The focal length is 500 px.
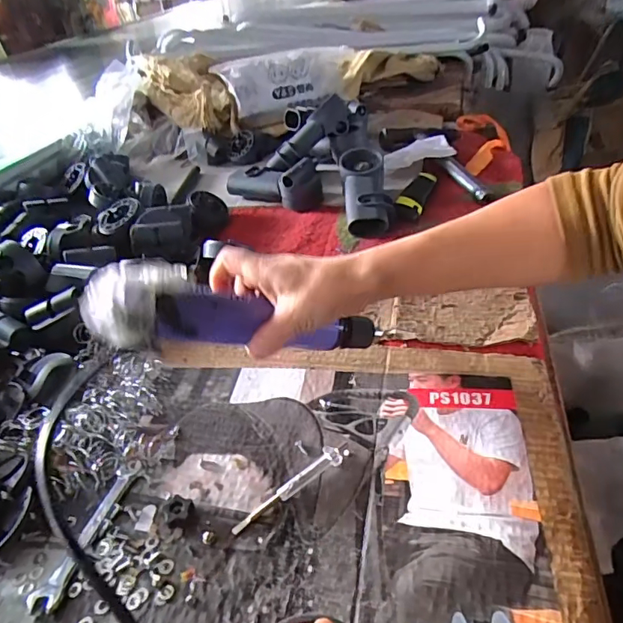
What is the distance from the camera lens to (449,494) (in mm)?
367

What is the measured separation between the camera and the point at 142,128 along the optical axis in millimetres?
1008

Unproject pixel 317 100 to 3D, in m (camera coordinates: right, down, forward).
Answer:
(0.012, -0.401, 0.959)

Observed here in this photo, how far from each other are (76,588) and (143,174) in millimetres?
783

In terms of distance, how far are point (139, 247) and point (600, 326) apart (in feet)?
2.93

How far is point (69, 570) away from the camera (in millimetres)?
350

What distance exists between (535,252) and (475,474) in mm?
169

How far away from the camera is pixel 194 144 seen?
3.078ft

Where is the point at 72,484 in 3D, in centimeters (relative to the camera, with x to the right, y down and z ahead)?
(-19.3, 13.9, 40.5)

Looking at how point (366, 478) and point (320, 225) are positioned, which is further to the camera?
point (320, 225)

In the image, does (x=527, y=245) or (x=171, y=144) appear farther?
(x=171, y=144)

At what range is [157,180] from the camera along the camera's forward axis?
0.96m

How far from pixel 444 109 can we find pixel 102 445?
90.6 centimetres

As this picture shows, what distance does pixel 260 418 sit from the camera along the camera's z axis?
1.456 feet

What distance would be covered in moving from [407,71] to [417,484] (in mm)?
1000

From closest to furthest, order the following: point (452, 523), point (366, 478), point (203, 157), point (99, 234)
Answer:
1. point (452, 523)
2. point (366, 478)
3. point (99, 234)
4. point (203, 157)

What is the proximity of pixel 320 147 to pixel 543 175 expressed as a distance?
2.06 m

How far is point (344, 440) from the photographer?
16.47 inches

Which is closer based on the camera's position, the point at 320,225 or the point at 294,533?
the point at 294,533

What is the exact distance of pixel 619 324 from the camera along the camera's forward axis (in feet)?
3.24

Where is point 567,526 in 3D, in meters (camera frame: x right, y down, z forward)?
(0.173, 0.145, 0.339)

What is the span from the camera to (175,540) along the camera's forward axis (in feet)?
1.18

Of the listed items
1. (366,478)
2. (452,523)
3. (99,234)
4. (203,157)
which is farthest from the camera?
(203,157)
